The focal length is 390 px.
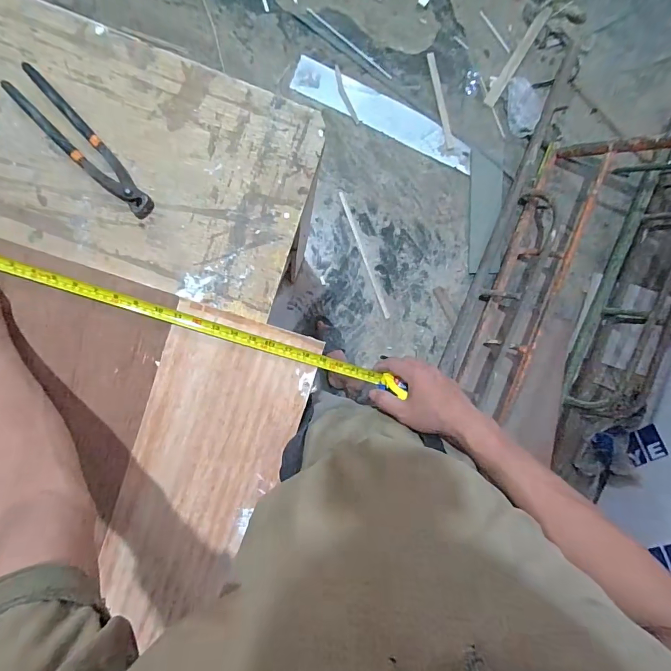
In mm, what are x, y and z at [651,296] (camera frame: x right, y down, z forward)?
(1224, -147, 1530)

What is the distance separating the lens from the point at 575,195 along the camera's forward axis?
1532mm

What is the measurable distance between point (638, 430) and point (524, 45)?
4.932 ft

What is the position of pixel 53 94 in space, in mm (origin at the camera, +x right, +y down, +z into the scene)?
(-358, -305, 500)

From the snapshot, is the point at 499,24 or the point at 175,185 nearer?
the point at 175,185

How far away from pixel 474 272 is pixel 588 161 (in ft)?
1.933

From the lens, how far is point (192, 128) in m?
0.531

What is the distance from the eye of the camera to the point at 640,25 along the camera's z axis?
160.4 cm

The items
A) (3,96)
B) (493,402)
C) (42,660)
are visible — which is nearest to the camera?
(42,660)

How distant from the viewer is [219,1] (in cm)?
130.8

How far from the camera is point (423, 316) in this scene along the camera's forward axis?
144.7 centimetres

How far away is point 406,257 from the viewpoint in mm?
1433

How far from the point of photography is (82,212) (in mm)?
515

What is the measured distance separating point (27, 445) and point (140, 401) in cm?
16.5

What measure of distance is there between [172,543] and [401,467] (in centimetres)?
38.1

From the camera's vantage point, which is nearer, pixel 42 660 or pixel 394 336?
pixel 42 660

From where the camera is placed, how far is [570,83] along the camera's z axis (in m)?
1.466

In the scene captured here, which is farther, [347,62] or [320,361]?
[347,62]

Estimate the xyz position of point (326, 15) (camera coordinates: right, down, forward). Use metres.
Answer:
(-0.033, -1.106, 1.392)

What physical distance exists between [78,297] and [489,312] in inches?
50.58

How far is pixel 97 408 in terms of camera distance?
1.670 feet

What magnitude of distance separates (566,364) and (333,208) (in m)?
1.065

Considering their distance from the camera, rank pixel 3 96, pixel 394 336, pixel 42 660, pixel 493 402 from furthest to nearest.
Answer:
pixel 394 336, pixel 493 402, pixel 3 96, pixel 42 660
